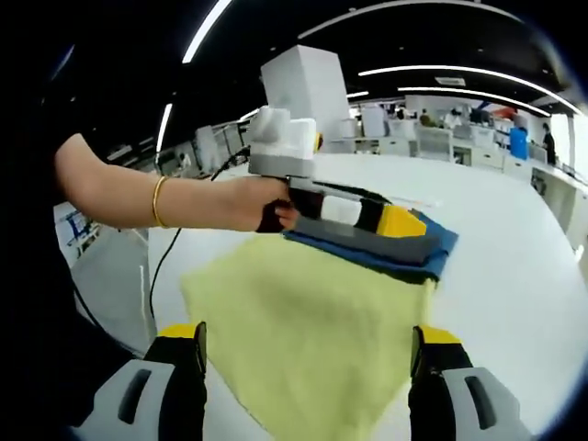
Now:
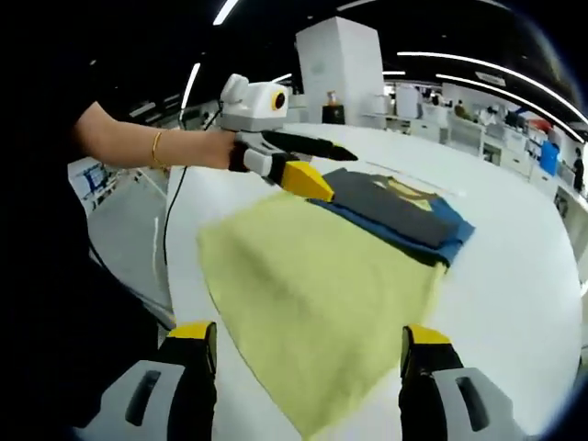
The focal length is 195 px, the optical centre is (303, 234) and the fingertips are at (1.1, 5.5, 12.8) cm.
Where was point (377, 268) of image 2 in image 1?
[364, 295]
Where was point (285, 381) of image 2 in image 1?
[287, 419]
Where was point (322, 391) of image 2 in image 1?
[326, 424]
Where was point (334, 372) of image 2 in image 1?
[337, 403]
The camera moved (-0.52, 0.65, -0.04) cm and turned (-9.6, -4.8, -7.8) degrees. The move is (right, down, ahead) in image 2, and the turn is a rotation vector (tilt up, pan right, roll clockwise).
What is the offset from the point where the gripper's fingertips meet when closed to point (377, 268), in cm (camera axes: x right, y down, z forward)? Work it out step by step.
Match in image 1: (364, 295)
Lens distortion: small
With the camera's turn undone = (364, 295) rotated by (9.6, 4.8, 7.8) degrees = (373, 270)
Disparity in x = 373 - 377 = -4 px, too small to triangulate
Depth by eye ≈ 21.3 cm
Right of the camera ≈ 8.6 cm
Down from the camera ≈ 3.9 cm
Offset = (right, down, depth) - fingertips = (8.6, 3.9, 21.3) - (1.1, 5.5, 12.8) = (7.5, -1.6, 8.5) cm
Between the fingers? no
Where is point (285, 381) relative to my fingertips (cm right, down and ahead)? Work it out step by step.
Match in image 1: (287, 419)
Lens distortion: too large to triangulate
Depth by eye ≈ 13.7 cm
Right of the camera ≈ -1.6 cm
Down from the camera ≈ 13.1 cm
Offset = (right, down, depth) - fingertips = (-1.6, 13.1, 13.7) - (1.1, 5.5, 12.8) = (-2.7, 7.6, 0.9) cm
Between the fingers? no
